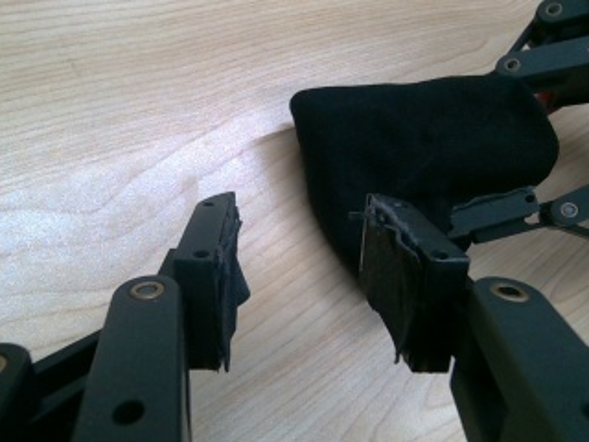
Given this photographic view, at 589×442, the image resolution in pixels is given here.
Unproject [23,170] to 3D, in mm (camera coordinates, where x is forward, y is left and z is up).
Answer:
(118, 85, 16)

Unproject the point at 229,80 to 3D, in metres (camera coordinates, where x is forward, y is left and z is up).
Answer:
(0.155, 0.026, 0.055)

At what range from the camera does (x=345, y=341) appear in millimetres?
150

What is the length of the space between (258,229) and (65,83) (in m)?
0.083

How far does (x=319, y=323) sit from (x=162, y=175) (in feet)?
0.253

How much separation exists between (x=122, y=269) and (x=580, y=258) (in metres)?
0.220

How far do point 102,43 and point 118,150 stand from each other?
4.1cm

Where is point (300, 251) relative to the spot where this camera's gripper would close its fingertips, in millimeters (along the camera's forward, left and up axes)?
(37, -2, -4)

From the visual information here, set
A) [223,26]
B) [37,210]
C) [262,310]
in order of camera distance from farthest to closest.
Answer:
[223,26] → [262,310] → [37,210]

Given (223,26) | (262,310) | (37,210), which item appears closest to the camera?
(37,210)

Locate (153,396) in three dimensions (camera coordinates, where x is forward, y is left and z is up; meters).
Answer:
(0.050, 0.018, -0.023)

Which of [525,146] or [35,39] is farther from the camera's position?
[525,146]

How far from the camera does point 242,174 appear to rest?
0.488ft

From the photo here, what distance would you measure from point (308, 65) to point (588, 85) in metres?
0.111

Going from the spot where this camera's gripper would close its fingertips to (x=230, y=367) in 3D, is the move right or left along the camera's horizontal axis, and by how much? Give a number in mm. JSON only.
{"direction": "left", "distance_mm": 21}

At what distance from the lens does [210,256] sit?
0.074m

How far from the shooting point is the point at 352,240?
146mm

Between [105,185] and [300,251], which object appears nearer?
[105,185]

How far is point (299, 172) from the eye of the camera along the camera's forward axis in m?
0.159

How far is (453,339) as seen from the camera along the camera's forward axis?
0.257 ft

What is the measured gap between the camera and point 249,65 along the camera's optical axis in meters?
0.161

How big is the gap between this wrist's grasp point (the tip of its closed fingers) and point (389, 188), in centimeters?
4.6

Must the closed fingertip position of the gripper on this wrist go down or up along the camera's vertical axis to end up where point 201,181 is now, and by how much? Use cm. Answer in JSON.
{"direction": "up", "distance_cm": 2.2}

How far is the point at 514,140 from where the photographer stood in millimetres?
149

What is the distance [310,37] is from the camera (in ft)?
0.580

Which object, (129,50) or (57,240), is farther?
(129,50)
